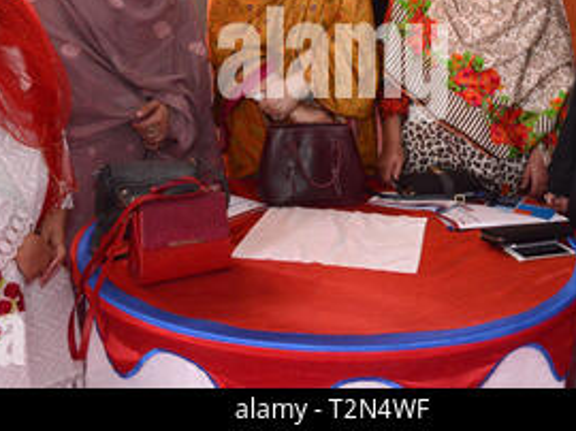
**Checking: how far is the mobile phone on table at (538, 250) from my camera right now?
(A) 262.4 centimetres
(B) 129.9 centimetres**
A

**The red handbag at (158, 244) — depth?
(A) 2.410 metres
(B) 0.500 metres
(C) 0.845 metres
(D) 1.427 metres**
A

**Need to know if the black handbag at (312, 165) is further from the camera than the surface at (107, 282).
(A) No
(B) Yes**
B

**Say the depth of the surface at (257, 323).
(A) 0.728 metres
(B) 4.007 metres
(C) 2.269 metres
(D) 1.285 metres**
C

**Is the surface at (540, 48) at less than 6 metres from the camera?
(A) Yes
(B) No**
A

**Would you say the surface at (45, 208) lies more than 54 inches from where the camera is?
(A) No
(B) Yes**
B

